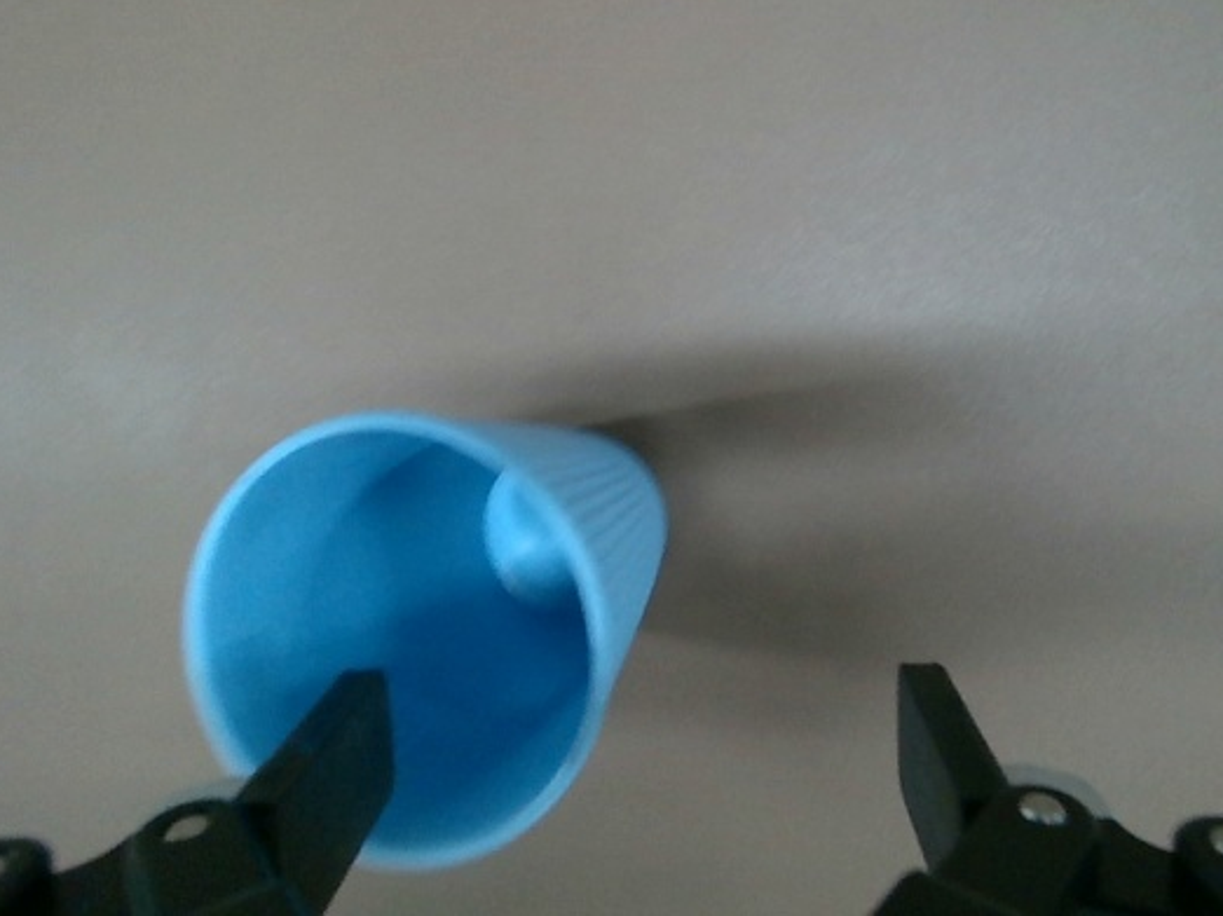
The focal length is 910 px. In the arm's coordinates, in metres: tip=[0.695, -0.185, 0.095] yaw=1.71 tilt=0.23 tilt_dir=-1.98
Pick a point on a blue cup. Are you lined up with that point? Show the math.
Blue cup: pixel (476, 563)
Spot straight below the gripper: (731, 562)
Error right in the image: about -0.073 m
Error up in the image: about 0.000 m
Image right, in the arm's axes = (cos(yaw), sin(yaw)) = (cos(1.71), sin(1.71)) = (-0.139, 0.990)
Image up, in the arm's axes = (-sin(yaw), cos(yaw)) = (-0.990, -0.139)
Move = error right * image right + error up * image up = -0.073 * (-0.139, 0.990) + 0.000 * (-0.990, -0.139) = (0.010, -0.072) m
Target = tip + move = (0.695, -0.185) + (0.010, -0.072) = (0.705, -0.257) m
Distance to move = sqrt(0.010^2 + (-0.072)^2) = 0.073 m
Lined up (within 0.02 m)? 0.073 >= 0.02, so no
